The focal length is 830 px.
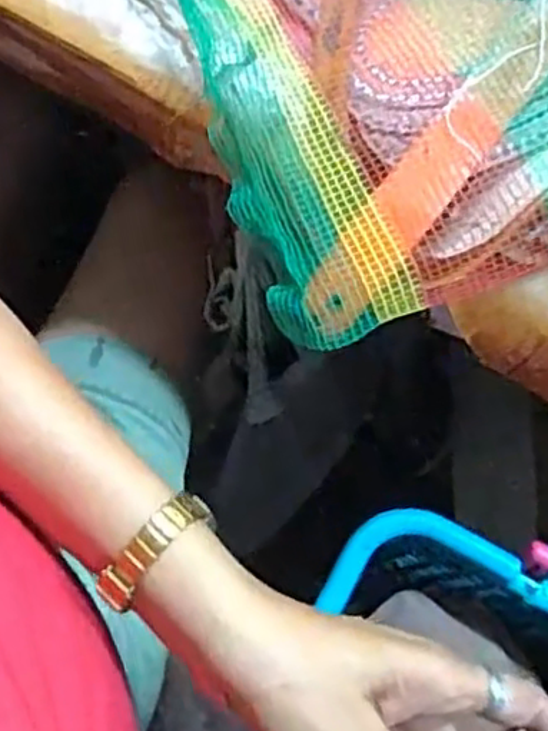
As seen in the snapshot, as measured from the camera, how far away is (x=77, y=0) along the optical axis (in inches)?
14.98

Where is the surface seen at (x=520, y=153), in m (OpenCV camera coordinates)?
(0.098, -0.086, 0.330)

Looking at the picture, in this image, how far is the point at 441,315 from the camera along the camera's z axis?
0.41m

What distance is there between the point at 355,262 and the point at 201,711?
37.0cm

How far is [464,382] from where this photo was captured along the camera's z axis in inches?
32.64

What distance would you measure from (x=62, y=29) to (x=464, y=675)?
32.9 cm

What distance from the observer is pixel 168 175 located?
1.932 ft

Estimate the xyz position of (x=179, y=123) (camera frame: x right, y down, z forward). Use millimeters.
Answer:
(-45, -116, 383)

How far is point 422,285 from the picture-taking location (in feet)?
1.08

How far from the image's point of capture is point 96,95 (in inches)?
15.91

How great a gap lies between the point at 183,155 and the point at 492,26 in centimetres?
15.6

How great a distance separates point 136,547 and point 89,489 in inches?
1.09

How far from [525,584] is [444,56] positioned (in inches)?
10.85

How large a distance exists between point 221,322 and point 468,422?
1.159 ft

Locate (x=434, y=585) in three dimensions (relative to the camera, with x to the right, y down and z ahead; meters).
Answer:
(0.093, 0.124, 0.522)

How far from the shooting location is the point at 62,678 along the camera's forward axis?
12.22 inches

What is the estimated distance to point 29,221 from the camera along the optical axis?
1.943 ft

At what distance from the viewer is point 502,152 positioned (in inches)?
12.97
